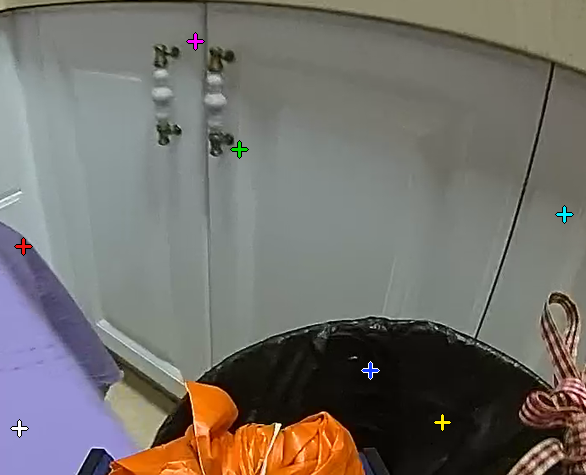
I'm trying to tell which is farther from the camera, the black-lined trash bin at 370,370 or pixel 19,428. The black-lined trash bin at 370,370
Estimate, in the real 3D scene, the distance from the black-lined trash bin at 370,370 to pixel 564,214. 207 millimetres
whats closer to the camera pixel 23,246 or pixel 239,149 Pixel 23,246
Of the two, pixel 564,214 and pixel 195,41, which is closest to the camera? Pixel 564,214
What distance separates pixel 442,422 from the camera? 359 millimetres
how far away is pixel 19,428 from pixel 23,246 309 millimetres
